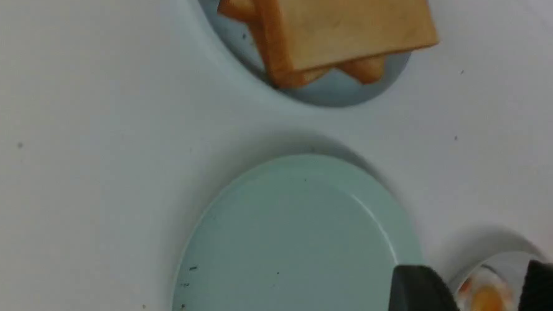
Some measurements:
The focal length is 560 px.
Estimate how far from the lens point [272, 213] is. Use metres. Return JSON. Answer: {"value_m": 0.345}
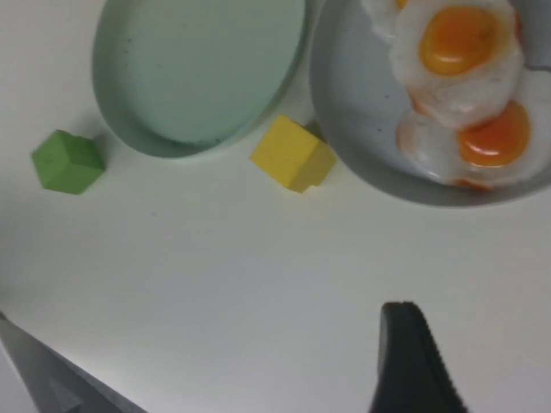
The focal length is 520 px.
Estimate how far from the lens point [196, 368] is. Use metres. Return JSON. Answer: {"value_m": 0.361}
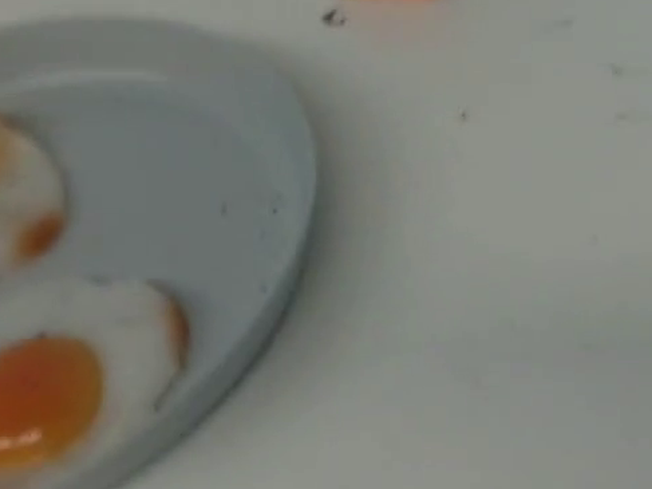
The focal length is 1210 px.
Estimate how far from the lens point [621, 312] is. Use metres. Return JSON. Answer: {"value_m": 0.300}
